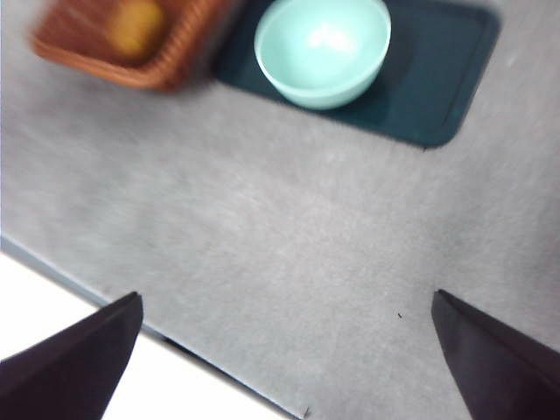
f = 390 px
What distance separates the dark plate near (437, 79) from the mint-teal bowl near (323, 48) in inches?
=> ~4.6 inches.
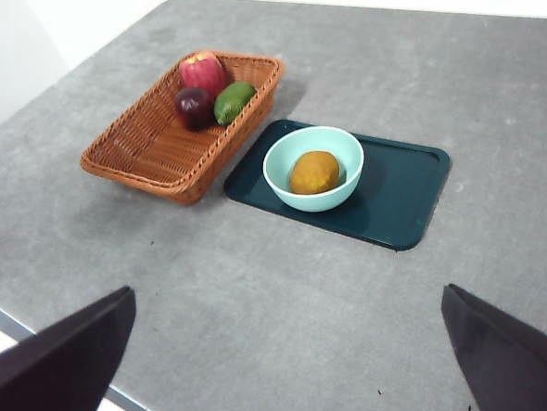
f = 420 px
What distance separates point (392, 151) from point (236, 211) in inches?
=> ~8.7 inches.
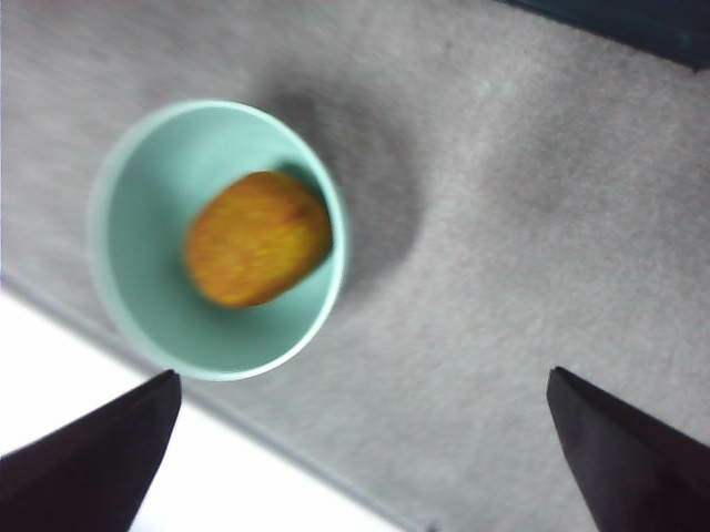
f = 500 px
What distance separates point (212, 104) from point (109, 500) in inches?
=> ~6.3 inches.
